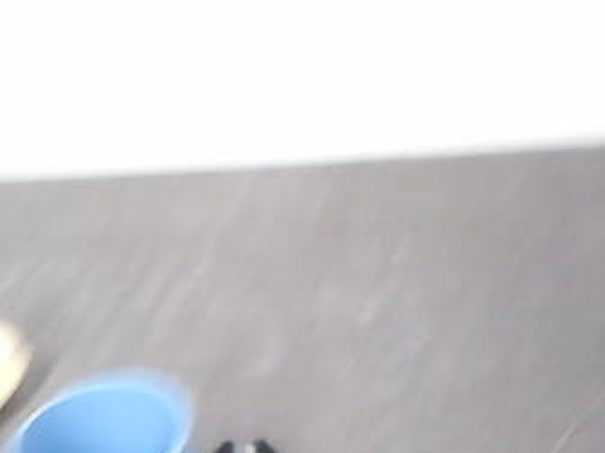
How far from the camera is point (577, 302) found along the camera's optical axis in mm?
567

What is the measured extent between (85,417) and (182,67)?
50.0cm

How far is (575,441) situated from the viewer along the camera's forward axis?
1.491 feet

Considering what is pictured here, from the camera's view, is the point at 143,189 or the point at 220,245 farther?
the point at 143,189

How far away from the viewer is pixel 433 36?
0.76 meters

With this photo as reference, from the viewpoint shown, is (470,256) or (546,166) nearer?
(470,256)

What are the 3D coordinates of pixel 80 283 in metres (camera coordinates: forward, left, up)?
(0.687, 0.192, -0.048)

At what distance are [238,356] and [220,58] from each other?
0.35m

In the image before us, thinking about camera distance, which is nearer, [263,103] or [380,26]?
[380,26]

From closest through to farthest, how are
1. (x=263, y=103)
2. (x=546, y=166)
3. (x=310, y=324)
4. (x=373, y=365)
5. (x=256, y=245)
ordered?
(x=373, y=365) → (x=310, y=324) → (x=256, y=245) → (x=546, y=166) → (x=263, y=103)

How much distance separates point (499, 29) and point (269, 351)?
374 millimetres

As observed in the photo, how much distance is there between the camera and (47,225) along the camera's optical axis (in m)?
0.79

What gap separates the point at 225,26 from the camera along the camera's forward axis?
2.583 feet

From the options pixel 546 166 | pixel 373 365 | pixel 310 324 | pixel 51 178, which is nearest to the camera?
pixel 373 365

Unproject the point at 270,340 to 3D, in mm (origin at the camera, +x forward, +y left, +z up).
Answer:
(578, 22, -82)

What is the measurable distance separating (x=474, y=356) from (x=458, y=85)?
33.3 centimetres

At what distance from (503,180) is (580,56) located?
0.412 ft

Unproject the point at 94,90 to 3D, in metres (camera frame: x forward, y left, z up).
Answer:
(0.844, 0.215, 0.140)

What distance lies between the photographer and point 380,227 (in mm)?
701

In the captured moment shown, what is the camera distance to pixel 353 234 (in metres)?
0.70

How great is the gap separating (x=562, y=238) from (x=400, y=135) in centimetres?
22.8

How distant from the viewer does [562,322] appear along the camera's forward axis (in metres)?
0.55

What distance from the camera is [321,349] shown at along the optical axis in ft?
1.84
